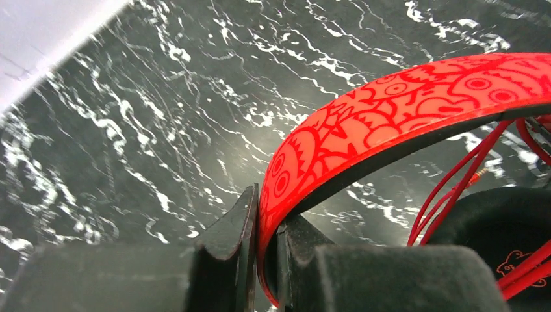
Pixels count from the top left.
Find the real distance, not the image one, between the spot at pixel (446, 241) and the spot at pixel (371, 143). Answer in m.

Somewhere around 0.129 m.

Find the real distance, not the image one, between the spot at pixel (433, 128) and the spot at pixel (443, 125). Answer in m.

Somewhere around 0.003 m.

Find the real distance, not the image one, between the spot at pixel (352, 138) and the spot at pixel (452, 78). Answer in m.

Somewhere around 0.034 m.

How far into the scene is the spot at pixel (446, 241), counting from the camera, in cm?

Approximately 16.6 cm.

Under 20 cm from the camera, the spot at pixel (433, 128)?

Yep.

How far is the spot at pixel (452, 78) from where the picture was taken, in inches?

Around 3.2 in.

